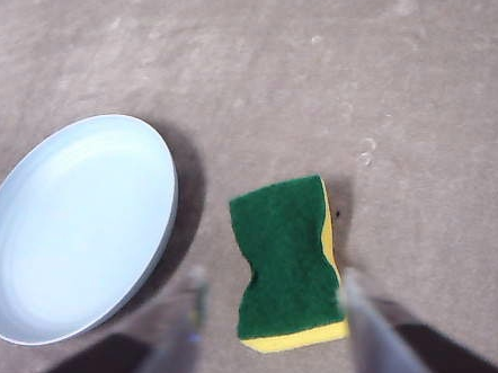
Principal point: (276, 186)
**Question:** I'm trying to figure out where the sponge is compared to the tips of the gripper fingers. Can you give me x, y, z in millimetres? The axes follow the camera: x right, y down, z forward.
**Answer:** (9, 46, 158)

